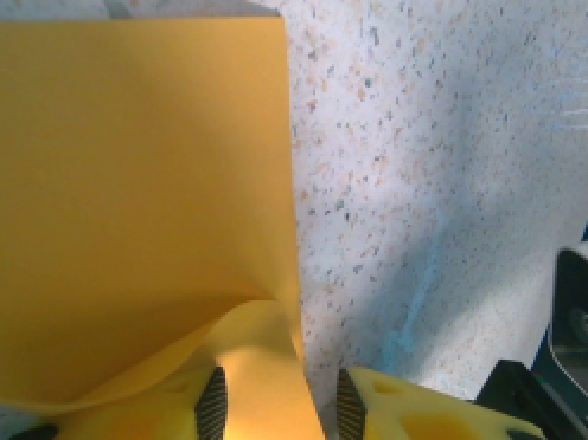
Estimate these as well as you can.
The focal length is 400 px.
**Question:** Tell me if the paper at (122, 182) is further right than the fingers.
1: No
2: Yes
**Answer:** 1: No

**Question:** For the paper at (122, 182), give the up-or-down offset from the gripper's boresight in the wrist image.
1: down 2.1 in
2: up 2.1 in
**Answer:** 2: up 2.1 in

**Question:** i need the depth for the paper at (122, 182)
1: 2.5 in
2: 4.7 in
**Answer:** 1: 2.5 in

